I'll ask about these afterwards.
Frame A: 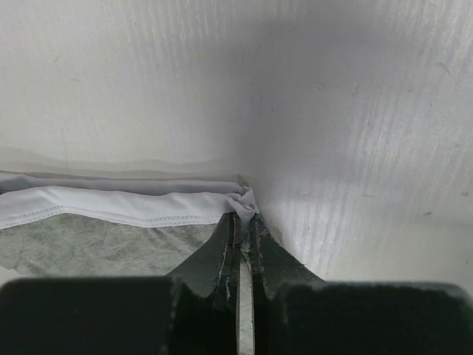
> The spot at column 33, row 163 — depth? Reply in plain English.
About 7.3 in.
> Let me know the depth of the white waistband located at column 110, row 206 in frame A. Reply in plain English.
Approximately 6.8 in.
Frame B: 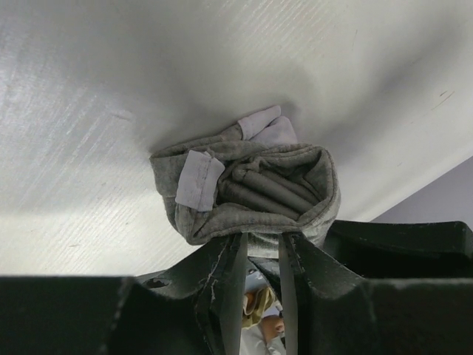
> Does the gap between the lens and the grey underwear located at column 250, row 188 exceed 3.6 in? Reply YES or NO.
YES
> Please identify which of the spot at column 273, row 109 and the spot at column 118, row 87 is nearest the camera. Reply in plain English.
Looks like the spot at column 118, row 87.
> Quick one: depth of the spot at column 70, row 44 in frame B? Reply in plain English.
The depth is 3.3 in.
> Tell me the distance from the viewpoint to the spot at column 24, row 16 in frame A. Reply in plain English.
Estimated at 5.6 in.
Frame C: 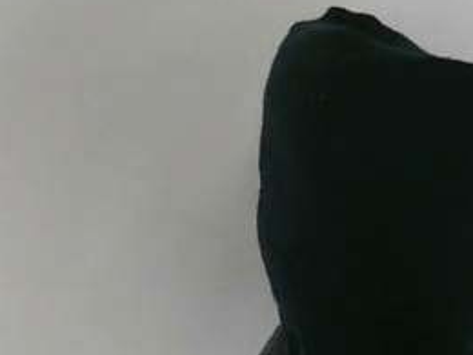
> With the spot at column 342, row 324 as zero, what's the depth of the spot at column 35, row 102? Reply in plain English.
I'd say 6.2 in.
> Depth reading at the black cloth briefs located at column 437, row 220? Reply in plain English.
The black cloth briefs located at column 437, row 220 sits about 3.8 in away.
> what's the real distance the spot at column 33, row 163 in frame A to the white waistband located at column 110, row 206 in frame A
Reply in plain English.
approx 2.2 in
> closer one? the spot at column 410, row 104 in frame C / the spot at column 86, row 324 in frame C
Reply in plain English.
Should be the spot at column 410, row 104 in frame C.
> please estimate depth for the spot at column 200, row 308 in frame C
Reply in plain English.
Roughly 9.7 in.
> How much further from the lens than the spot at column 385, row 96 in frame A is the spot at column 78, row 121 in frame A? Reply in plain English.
Roughly 1.7 in farther from the camera.
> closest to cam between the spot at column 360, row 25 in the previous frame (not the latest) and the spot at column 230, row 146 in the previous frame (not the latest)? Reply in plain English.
It's the spot at column 360, row 25 in the previous frame (not the latest).
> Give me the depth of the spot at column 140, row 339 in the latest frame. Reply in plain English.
Close to 10.1 in.
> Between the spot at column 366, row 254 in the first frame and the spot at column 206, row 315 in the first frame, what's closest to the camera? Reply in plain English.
The spot at column 206, row 315 in the first frame.
